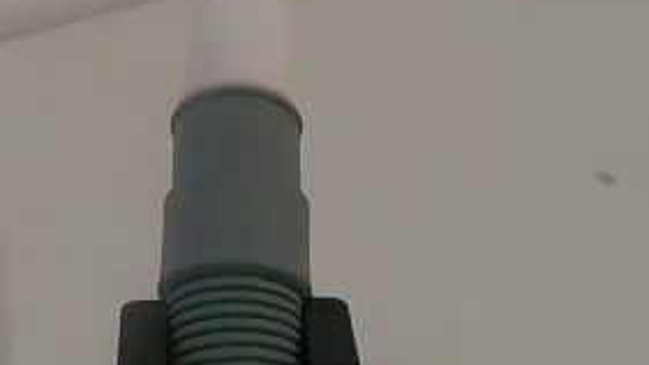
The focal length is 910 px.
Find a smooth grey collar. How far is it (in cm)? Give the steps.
Location: (241, 160)
Endpoints: (169, 190), (301, 190)
Size in pixels = 301 − 169 = 132 px
Real size ≈ 2.5 cm
Depth = focal length × real size ÷ size in pixels = 910 × 2.5 ÷ 132 = 17.2 cm
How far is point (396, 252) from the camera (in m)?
0.28
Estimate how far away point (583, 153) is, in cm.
31.8
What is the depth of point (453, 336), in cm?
26.2
